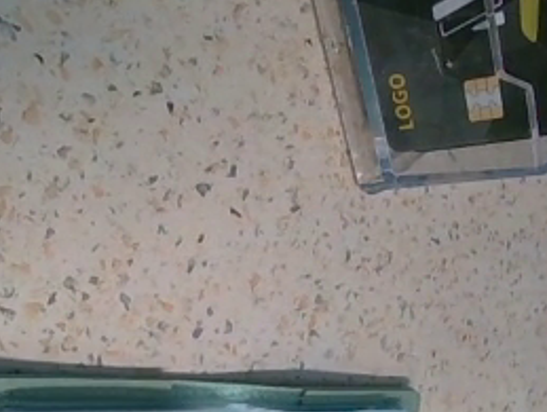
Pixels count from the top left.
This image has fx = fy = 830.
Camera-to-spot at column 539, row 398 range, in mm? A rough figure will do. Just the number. 324
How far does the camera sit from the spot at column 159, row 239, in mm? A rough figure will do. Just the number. 187
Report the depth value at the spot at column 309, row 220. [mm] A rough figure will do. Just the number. 222
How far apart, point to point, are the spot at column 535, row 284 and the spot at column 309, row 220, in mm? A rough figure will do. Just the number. 129
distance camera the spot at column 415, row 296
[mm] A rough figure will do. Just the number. 259
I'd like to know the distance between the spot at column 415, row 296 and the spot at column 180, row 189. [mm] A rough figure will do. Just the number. 100
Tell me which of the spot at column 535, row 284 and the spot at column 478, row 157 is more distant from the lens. spot at column 535, row 284
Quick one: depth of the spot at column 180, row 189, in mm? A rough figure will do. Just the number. 190
